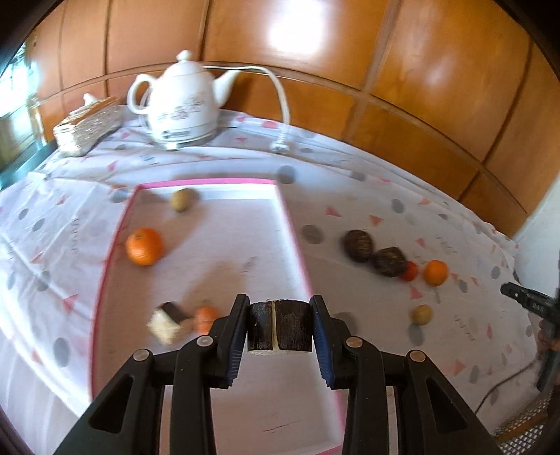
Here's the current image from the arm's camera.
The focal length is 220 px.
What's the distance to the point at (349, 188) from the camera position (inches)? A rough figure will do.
About 14 inches
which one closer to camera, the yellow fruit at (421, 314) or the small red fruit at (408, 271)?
The yellow fruit
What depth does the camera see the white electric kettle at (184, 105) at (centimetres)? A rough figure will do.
About 30 centimetres
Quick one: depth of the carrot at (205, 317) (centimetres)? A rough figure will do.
About 16 centimetres
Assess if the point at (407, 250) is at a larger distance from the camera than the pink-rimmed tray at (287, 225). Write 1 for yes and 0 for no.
1
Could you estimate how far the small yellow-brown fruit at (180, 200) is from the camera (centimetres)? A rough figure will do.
About 24 centimetres
